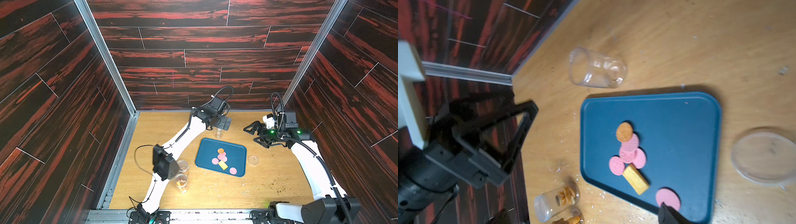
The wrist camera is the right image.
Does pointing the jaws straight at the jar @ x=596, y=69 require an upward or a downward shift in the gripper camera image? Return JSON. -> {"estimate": "up"}
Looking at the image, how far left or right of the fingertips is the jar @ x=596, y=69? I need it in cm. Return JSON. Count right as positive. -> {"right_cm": 2.2}
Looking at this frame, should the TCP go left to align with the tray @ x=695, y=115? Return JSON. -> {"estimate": false}
